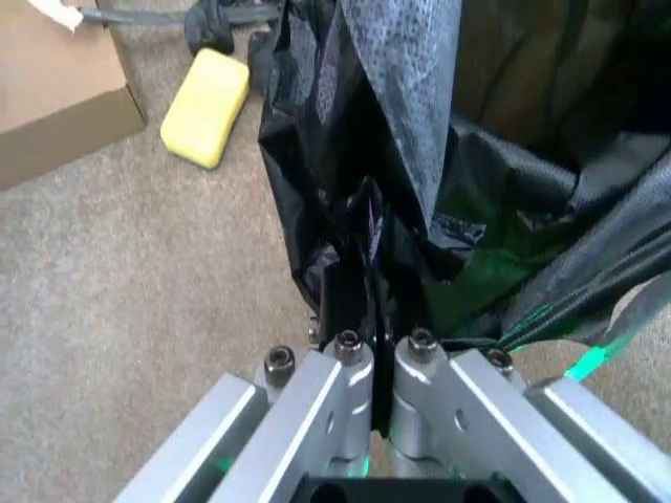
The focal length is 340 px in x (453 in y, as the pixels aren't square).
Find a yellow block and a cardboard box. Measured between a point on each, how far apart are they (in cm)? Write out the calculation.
Yellow block: at (211, 96), depth ≈ 45.2 cm
Cardboard box: at (68, 100), depth ≈ 38.8 cm
Difference in the image plane ≈ 14.3 cm
Depth difference = 45.2 − 38.8 = 6.4 cm
Total distance = √(difference in the image plane² + depth difference²) = √(14.3² + 6.4²) = 15.7 cm
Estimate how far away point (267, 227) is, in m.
0.448
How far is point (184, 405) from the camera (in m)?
0.377
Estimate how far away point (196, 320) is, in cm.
40.6
